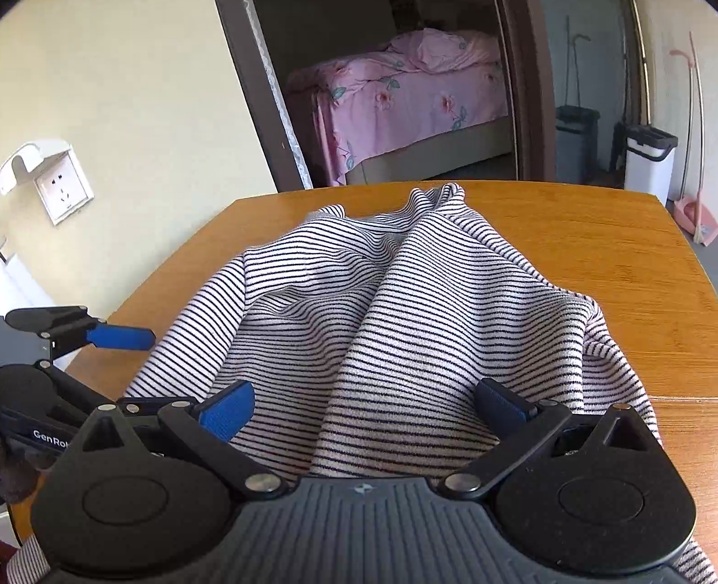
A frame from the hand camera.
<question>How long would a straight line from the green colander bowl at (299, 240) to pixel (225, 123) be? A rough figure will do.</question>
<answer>not visible</answer>
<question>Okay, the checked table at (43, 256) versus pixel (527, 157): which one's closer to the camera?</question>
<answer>not in the image</answer>
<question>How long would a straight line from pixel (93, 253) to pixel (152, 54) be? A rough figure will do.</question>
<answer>14 inches</answer>
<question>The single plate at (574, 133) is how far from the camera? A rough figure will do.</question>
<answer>single plate not found</answer>
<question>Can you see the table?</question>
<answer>yes</answer>
